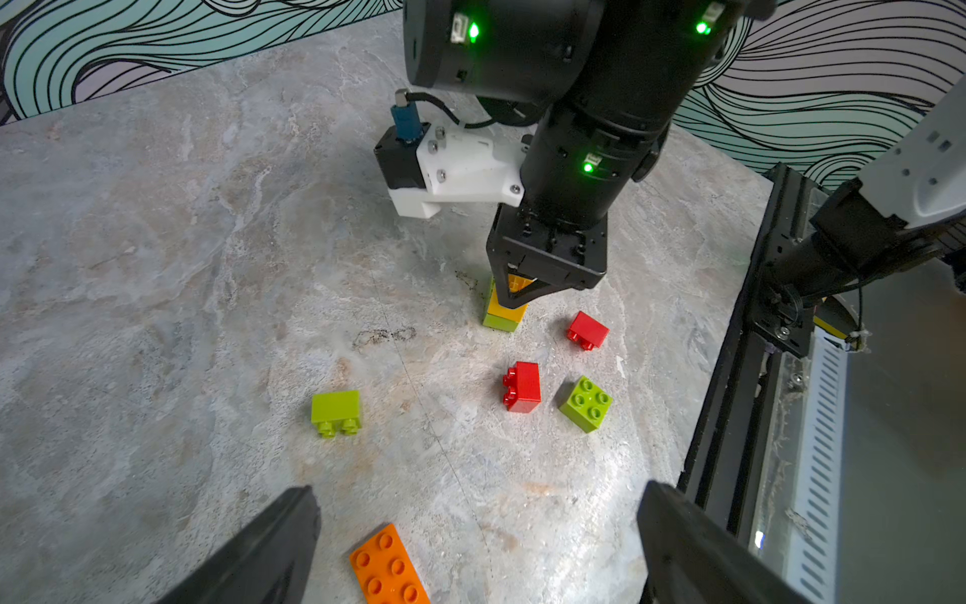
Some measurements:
Can you tell how far the small red studded plastic brick @ (521, 380) is from the camera?
[1] 15.7in
[2] 10.9in
Answer:
[2]
Does a 0.8in opening suffice to grasp the small lime brick @ (585, 407) across its width?
[1] No
[2] Yes
Answer:
[1]
At what distance from the camera does the small lime brick @ (585, 407) appear?
[1] 3.3in
[2] 6.1in
[3] 11.4in
Answer:
[3]
